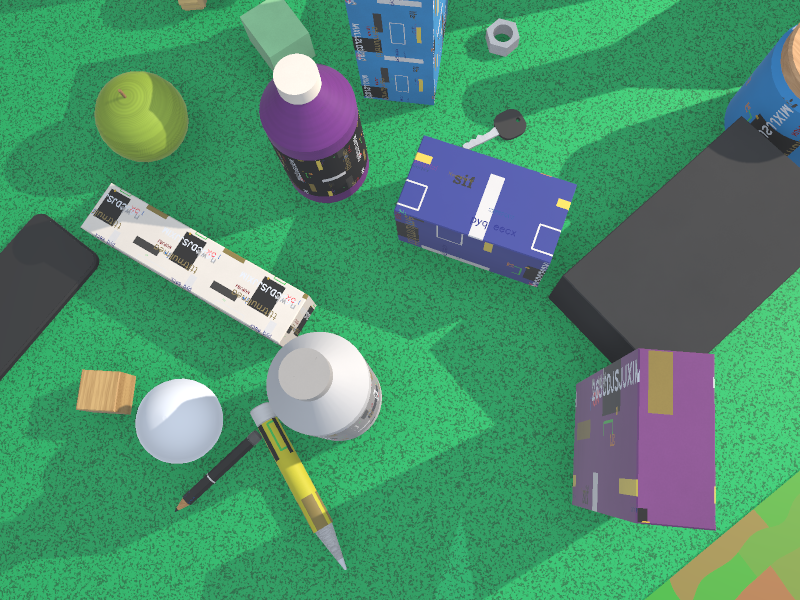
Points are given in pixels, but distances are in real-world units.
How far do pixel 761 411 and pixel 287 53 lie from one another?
1.569ft

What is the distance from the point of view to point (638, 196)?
1.936 feet

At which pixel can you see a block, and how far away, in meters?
(276,32), 0.602 meters

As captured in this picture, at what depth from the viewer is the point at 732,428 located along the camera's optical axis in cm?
54.5

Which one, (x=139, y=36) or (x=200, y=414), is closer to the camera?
(x=200, y=414)

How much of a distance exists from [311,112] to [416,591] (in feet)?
1.16

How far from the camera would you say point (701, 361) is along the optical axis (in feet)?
1.25

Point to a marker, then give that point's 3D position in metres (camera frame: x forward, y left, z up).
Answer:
(297, 478), at (0.536, 0.077, -0.134)

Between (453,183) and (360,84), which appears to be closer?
(453,183)

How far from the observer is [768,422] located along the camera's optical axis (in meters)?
0.54

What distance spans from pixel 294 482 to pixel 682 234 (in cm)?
33.6

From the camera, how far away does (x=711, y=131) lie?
0.60 m

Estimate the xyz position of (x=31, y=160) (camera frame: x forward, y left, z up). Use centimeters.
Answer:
(62.5, 32.2, 12.2)

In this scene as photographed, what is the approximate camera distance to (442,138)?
0.61 m

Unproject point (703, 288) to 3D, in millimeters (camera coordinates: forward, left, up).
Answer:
(501, -213, 8)

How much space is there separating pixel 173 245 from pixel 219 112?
0.14m

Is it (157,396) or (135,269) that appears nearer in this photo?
(157,396)

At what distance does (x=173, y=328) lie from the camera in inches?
23.02

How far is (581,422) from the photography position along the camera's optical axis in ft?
1.72
